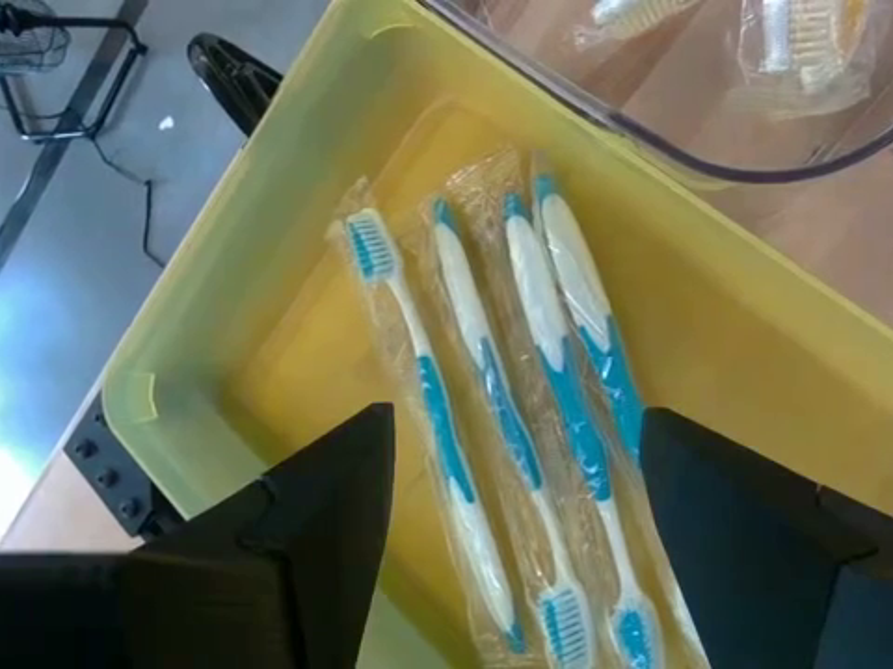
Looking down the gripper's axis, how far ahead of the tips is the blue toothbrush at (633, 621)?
5.7 cm in the pointing direction.
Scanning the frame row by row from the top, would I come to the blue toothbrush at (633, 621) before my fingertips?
No.
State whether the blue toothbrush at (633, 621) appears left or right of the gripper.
Looks like right.
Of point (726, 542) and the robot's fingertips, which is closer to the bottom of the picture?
Point (726, 542) is closer to the bottom edge than the robot's fingertips.
